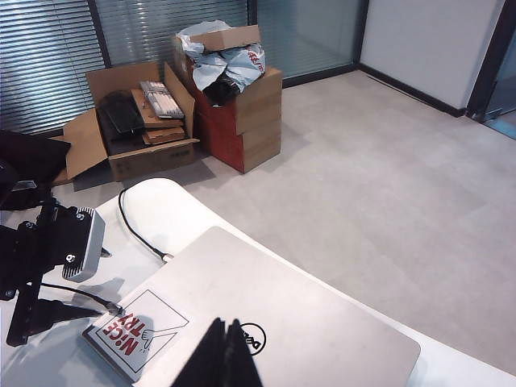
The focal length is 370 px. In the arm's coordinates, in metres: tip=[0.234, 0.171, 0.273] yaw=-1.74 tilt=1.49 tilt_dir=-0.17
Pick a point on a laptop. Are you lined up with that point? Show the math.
Laptop: pixel (322, 323)
Going straight down, the gripper lands: below the image
Offset right in the image ≈ 0.087 m
Offset up in the image ≈ 0.209 m
Image right, in the arm's axes = (cos(yaw), sin(yaw)) = (cos(-1.74), sin(-1.74)) = (-0.168, -0.986)
Image up, in the arm's axes = (-sin(yaw), cos(yaw)) = (0.986, -0.168)
Move = offset right × image right + offset up × image up = 0.087 × (-0.168, -0.986) + 0.209 × (0.986, -0.168) = (0.191, -0.121) m
Target = tip + move = (0.234, 0.171) + (0.191, -0.121) = (0.425, 0.050) m
Distance to move = √(0.191² + (-0.121)²) = 0.226 m
Lined up (within 0.02 m)? 0.226 ≥ 0.02, so no
